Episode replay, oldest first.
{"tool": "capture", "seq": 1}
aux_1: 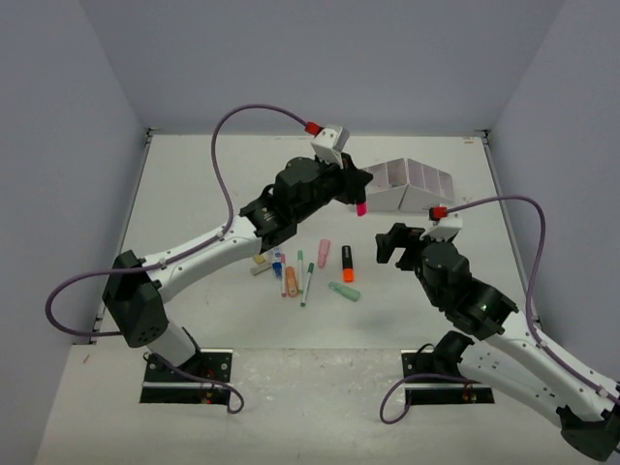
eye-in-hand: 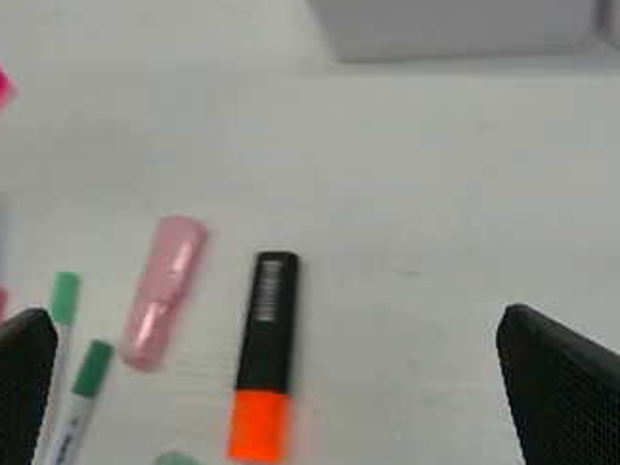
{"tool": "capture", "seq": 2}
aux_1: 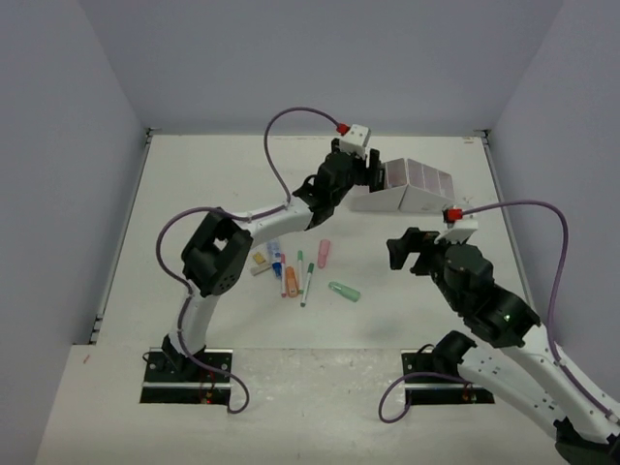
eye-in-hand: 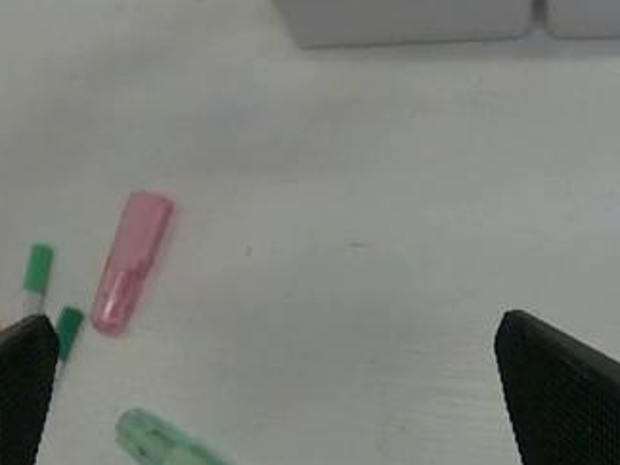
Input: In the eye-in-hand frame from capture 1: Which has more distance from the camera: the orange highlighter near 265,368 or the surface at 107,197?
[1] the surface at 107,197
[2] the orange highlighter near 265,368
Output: 1
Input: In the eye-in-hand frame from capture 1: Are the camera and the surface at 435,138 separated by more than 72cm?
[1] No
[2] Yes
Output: 1
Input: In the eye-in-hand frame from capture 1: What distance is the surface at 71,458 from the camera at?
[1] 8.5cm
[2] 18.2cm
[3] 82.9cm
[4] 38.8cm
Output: 4
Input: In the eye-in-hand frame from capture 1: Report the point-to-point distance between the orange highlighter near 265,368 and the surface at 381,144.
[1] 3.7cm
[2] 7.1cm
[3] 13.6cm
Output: 3
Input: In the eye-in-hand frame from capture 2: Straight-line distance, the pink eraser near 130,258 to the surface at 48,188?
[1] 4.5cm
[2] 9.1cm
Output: 2
